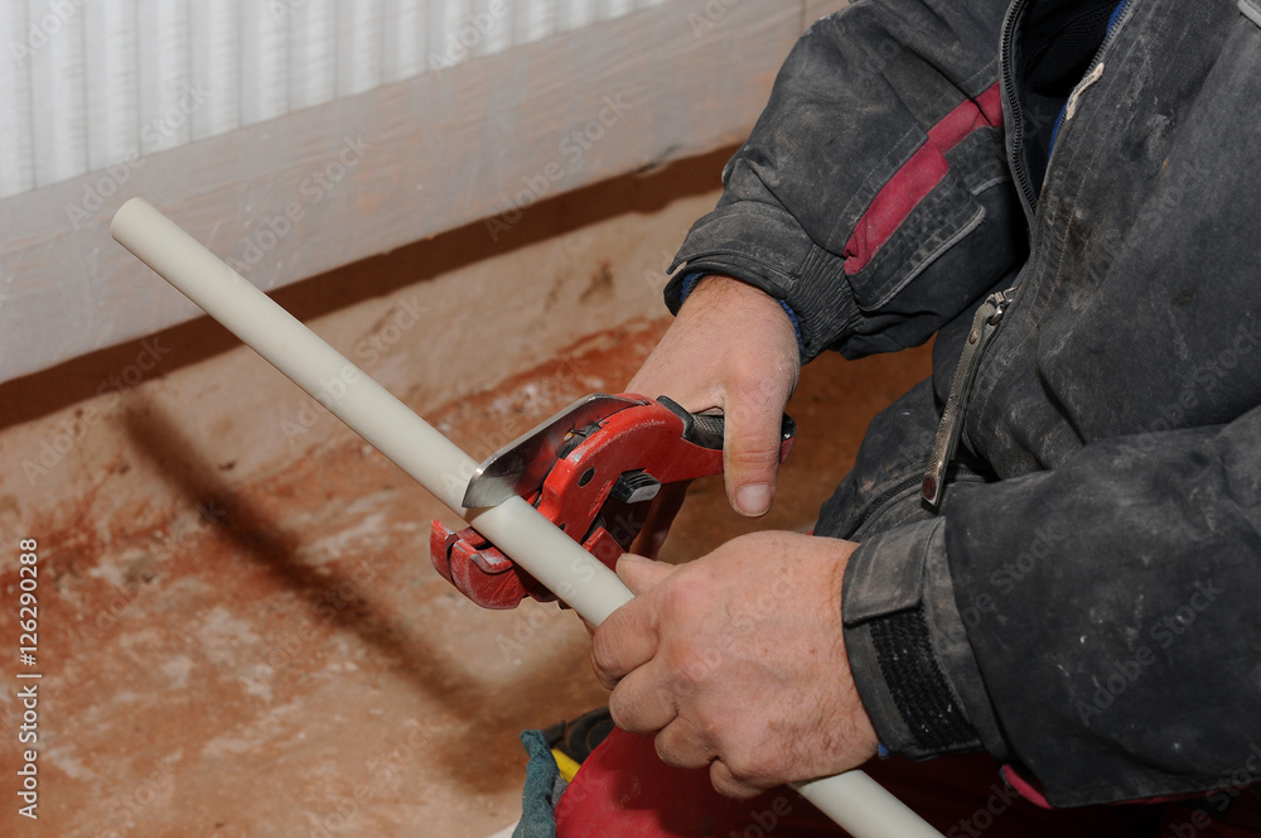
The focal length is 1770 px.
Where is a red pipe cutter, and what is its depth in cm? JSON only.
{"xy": [583, 485], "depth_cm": 70.7}
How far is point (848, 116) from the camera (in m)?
0.803
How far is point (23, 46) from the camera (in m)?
0.926
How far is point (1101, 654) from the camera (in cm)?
60.4
